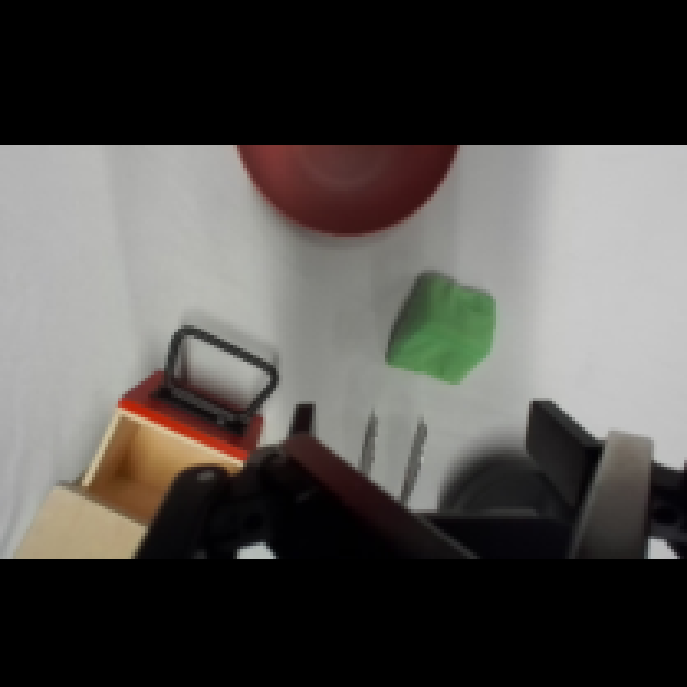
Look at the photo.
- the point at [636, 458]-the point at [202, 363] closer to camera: the point at [636, 458]
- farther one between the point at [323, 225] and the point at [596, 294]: the point at [596, 294]
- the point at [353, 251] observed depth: 0.381 m
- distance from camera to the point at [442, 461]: 0.437 m
